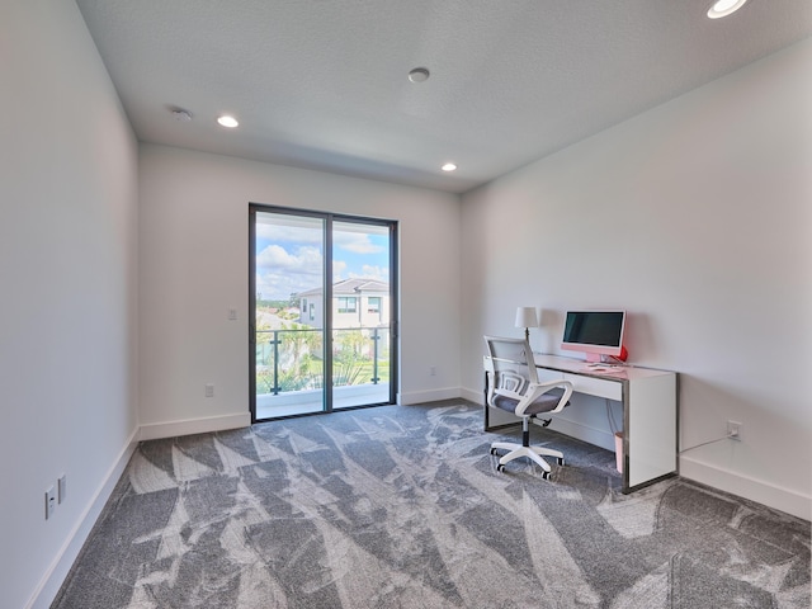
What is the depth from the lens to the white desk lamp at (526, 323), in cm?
365.4
